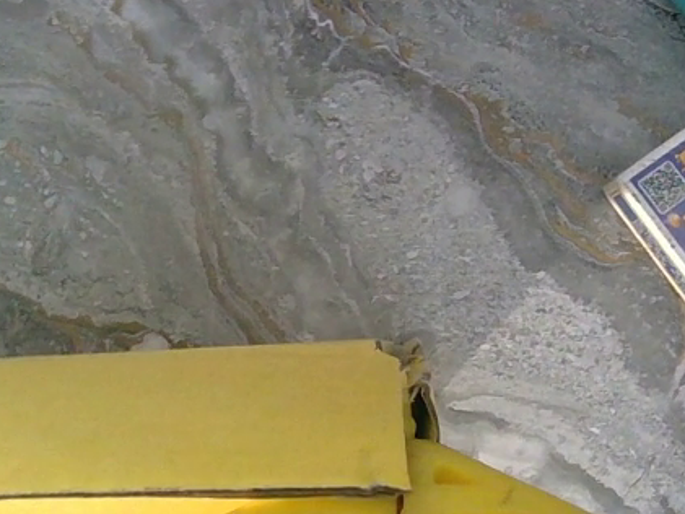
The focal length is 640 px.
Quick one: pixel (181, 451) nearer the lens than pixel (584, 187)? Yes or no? Yes.
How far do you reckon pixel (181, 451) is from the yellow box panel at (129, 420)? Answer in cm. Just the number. 1.1
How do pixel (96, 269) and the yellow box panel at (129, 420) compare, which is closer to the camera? yellow box panel at (129, 420)
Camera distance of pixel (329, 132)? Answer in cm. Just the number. 23.9
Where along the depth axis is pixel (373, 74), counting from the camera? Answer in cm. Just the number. 23.9
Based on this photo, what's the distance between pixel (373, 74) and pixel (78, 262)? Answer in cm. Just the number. 13.1
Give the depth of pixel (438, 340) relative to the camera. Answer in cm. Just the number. 22.8
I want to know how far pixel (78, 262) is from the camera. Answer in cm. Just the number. 24.4
